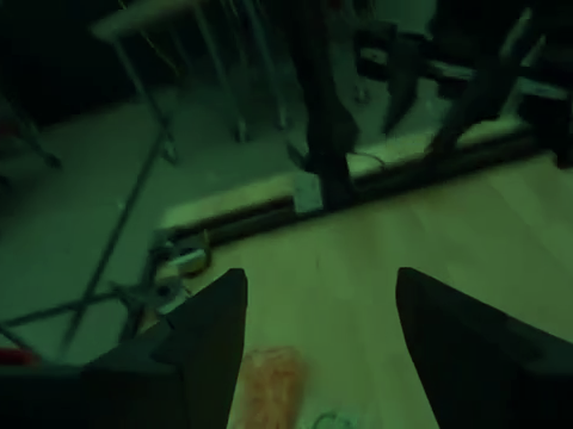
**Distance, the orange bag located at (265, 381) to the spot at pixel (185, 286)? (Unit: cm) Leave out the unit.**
25.8

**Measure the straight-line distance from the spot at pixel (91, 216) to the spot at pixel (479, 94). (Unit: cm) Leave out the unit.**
275.1

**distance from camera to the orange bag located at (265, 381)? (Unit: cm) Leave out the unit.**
44.1

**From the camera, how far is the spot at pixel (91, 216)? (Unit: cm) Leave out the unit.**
261.9

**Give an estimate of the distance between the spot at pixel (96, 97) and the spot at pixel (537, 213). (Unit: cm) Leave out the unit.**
459.0

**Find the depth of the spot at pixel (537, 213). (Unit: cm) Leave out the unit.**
53.7

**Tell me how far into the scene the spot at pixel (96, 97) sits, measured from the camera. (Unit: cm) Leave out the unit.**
421.9

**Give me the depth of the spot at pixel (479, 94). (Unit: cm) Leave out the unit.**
29.2

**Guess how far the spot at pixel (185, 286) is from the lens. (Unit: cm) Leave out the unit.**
64.3

